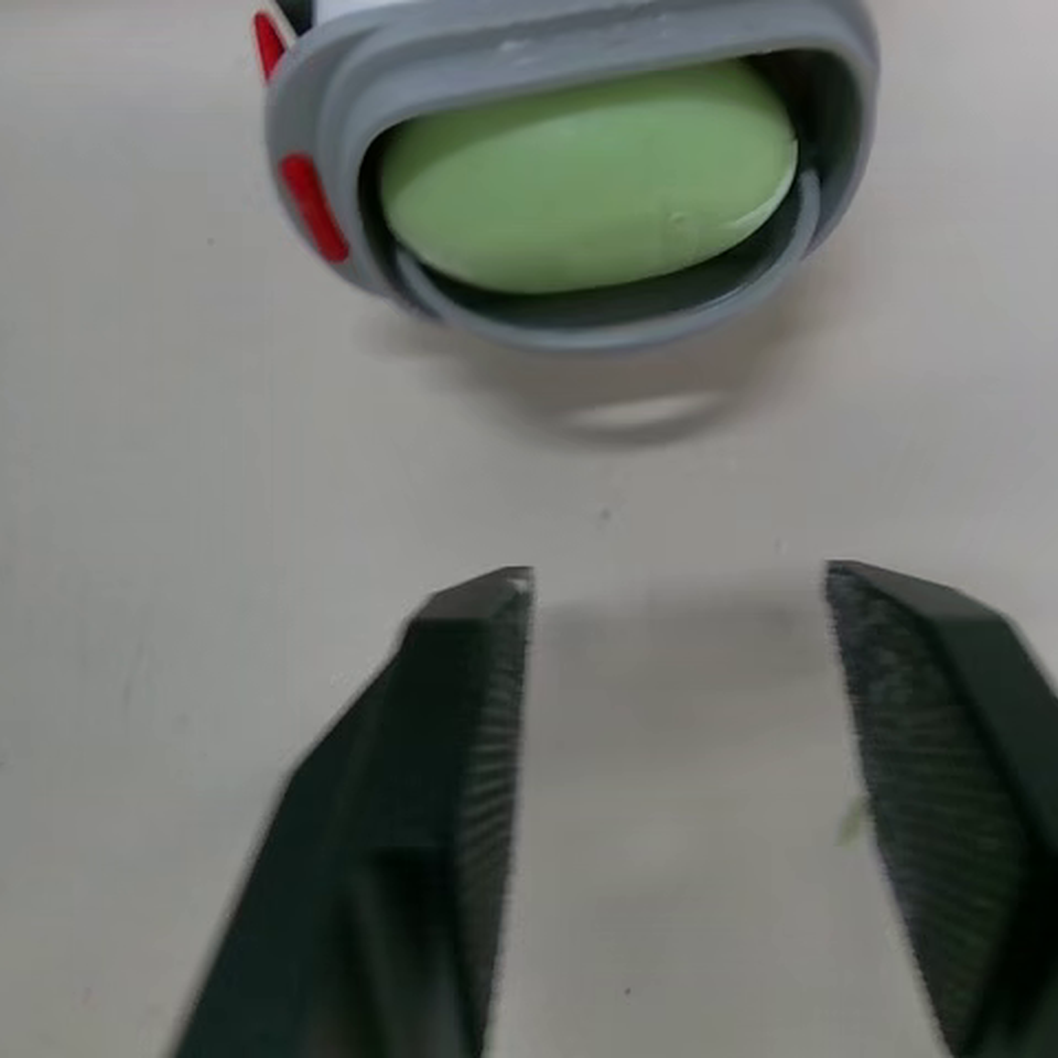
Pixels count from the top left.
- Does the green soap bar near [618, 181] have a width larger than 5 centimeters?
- no
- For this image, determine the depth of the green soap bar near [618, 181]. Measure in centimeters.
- Estimated at 9.1 centimeters.
